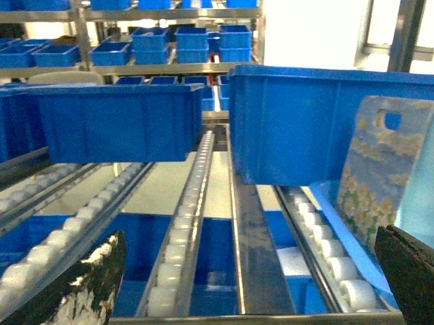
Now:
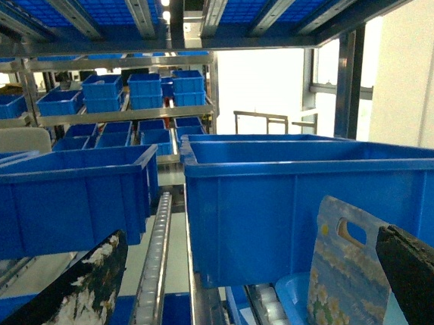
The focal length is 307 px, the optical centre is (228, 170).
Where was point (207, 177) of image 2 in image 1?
[255, 77]
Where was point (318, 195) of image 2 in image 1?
[359, 104]
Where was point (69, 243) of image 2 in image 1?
[125, 155]
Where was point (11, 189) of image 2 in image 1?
[79, 100]
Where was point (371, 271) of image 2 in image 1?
[401, 147]
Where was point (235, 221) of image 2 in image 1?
[278, 123]
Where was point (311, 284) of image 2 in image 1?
[343, 179]
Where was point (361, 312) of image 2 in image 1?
[387, 186]
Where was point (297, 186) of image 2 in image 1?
[339, 94]
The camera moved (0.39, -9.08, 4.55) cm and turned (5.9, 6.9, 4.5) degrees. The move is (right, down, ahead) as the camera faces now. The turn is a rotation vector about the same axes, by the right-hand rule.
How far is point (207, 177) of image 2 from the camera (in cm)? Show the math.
In image 1: (255, 77)
Lens distortion: small
With the camera's turn undone = (255, 77) rotated by (-5.9, -6.9, -4.5) degrees = (212, 110)
Shift in y = 110 - 177 = -67 px
Pixels from centre = 110 - 170 = -60 px
Depth = (focal length × move down - pixels from centre × move ahead) / shift = (307 × (-9.08) - (-60) × 4.55) / (-67) = (-2787.56 - (-273)) / (-67) = -2514.56 / (-67) = 37.5 cm
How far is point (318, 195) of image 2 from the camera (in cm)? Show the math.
In image 1: (359, 104)
Lens distortion: small
With the camera's turn undone = (359, 104) rotated by (-5.9, -6.9, -4.5) degrees = (311, 130)
Shift in y = 130 - 195 = -65 px
Pixels from centre = 130 - 170 = -40 px
Depth = (focal length × move down - pixels from centre × move ahead) / shift = (307 × (-9.08) - (-40) × 4.55) / (-65) = (-2787.56 - (-182)) / (-65) = -2605.56 / (-65) = 40.1 cm
